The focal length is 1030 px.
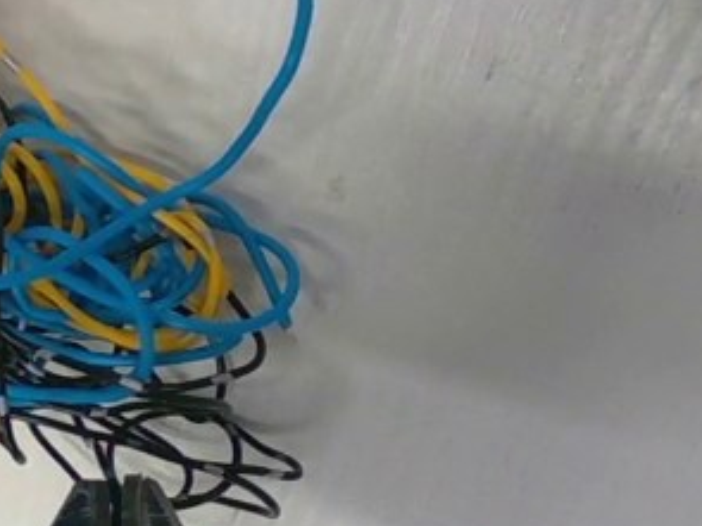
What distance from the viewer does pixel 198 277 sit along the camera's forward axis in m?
0.151

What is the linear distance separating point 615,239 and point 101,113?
8.2cm

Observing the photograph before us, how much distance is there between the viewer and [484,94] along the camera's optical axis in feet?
0.484

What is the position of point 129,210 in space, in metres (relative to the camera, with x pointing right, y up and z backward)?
(-0.032, 0.008, -0.143)

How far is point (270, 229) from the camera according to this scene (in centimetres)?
16.2

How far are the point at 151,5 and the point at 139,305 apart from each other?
4.9cm

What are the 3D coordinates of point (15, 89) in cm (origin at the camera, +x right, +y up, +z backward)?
(-5.8, 3.1, -17.4)

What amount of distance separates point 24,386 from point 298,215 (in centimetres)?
5.0

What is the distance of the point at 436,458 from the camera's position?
0.524 feet

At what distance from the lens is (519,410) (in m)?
0.154

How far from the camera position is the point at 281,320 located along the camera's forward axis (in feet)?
0.514

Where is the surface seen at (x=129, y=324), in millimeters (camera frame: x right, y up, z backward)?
(-33, -9, -150)

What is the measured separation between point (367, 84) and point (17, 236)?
56 mm

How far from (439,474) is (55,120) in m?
0.085

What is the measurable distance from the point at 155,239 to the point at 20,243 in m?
0.021

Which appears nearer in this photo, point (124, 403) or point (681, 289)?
point (681, 289)

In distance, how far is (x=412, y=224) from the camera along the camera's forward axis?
0.154m

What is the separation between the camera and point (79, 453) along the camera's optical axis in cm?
18.3

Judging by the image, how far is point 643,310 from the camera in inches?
5.74

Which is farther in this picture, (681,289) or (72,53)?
(72,53)
